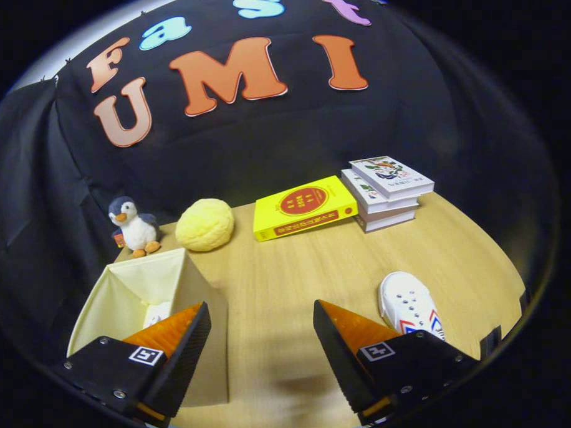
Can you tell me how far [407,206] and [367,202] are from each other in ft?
0.379

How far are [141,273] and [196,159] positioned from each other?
0.551 metres

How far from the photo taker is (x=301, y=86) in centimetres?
57.2

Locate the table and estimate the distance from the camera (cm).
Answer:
(303, 270), 39.8 cm

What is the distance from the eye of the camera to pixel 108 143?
59.6 cm

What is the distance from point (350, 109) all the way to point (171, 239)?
0.826 metres

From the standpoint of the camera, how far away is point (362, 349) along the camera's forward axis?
68mm

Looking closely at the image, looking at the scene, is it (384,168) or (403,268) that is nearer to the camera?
(403,268)

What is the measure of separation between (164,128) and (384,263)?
84.0 centimetres

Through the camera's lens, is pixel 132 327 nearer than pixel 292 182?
Yes

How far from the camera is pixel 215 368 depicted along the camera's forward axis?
18.6cm

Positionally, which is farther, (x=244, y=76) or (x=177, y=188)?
(x=177, y=188)

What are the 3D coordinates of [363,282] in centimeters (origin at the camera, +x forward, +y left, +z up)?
(34.1, -14.7, -14.2)

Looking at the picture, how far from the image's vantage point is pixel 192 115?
1.942 feet

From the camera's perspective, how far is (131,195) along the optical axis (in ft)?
2.486

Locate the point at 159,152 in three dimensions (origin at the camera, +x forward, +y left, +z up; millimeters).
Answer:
(657, 479, 286)

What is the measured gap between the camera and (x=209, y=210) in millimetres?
484

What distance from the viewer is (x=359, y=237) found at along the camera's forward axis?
1.509 feet
